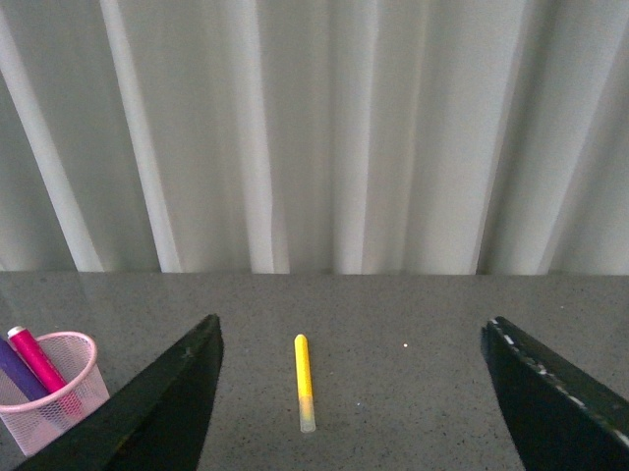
I'm trying to figure out if the yellow marker @ (304, 381) or the pink pen @ (38, 359) is closer to the camera. Which? Tell me briefly.
Answer: The nearer one is the pink pen.
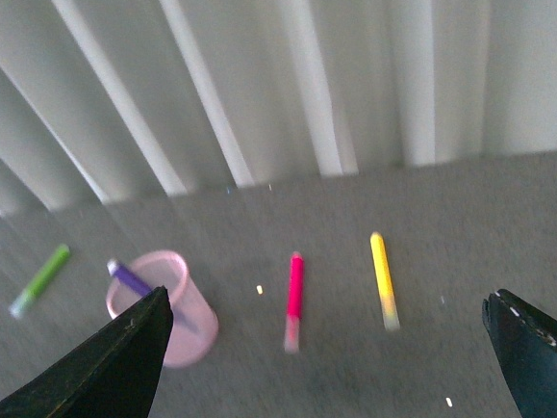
I'm trying to figure out if the purple pen @ (129, 278) or the surface at (419, 247) is closer to the camera. Which? Tell me briefly.
Answer: The nearer one is the purple pen @ (129, 278).
